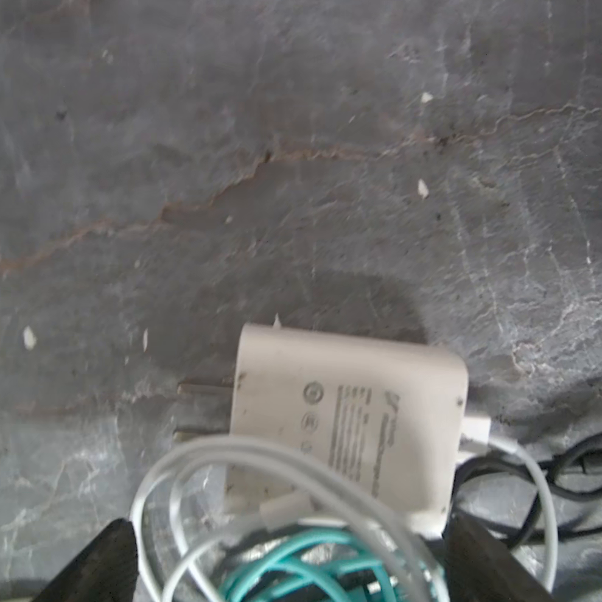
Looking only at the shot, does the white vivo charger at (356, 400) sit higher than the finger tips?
yes

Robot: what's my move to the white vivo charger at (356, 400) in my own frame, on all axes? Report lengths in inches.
0.7 inches right, 0.9 inches up, 0.9 inches forward

